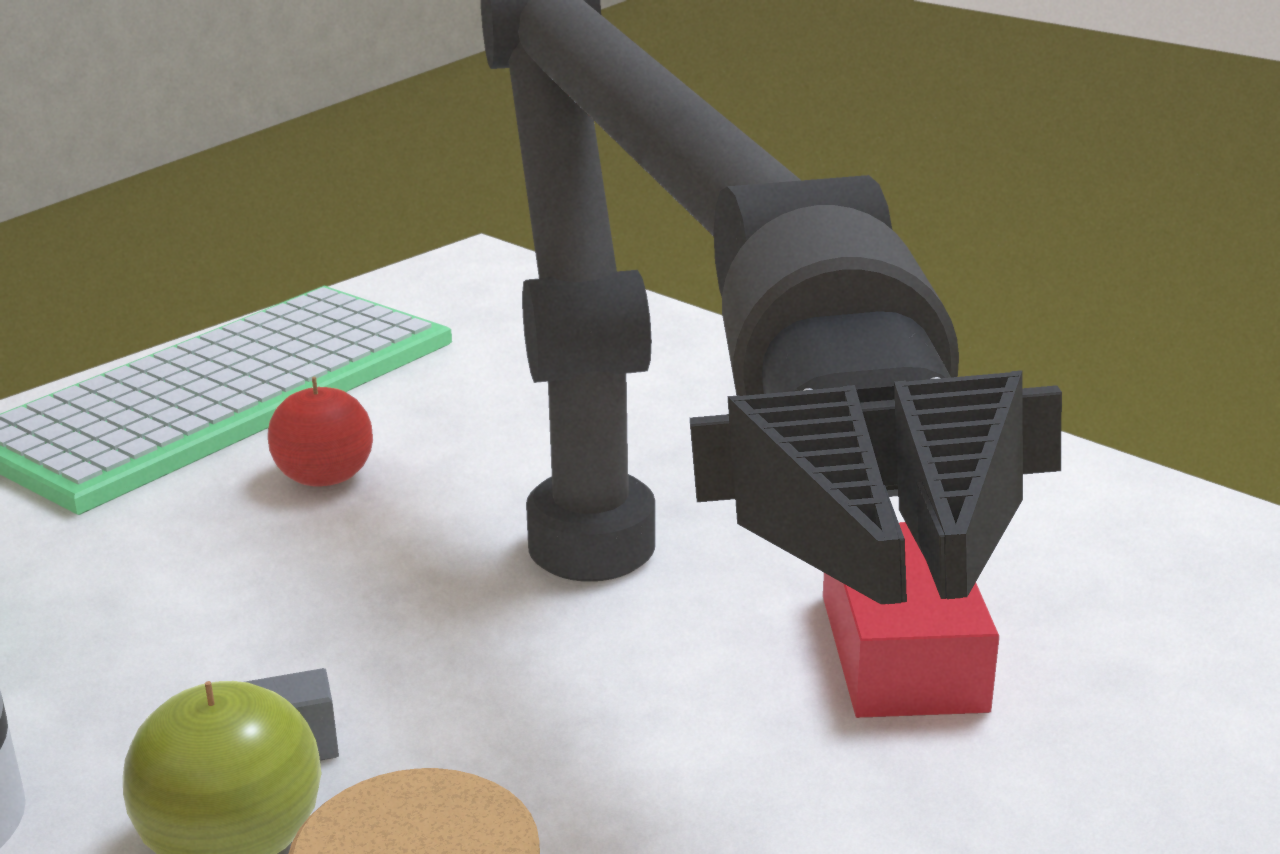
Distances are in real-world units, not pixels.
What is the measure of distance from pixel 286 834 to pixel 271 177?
11.326 ft

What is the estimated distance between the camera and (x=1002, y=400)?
406 millimetres

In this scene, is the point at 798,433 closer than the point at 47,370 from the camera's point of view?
Yes

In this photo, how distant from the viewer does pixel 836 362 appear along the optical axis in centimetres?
43.7

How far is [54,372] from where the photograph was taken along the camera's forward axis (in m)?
2.901

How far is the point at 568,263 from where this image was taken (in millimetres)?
791

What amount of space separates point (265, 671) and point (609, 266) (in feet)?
0.852

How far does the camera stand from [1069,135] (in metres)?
4.144

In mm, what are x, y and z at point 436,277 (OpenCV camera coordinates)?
(-156, -115, 1224)

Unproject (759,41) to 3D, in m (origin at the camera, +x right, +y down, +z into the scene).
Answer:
(0.382, -1.232, 5.096)

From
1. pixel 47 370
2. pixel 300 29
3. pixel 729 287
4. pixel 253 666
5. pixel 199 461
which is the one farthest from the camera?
pixel 300 29

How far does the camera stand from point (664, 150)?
0.678 metres

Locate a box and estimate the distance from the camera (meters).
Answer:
[914, 646], 0.713 meters

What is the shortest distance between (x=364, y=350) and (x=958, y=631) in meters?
0.497

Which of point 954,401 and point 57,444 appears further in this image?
point 57,444

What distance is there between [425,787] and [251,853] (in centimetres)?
17.7

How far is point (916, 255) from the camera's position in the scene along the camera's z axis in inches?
133.13

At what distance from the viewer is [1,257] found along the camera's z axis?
343.1 centimetres
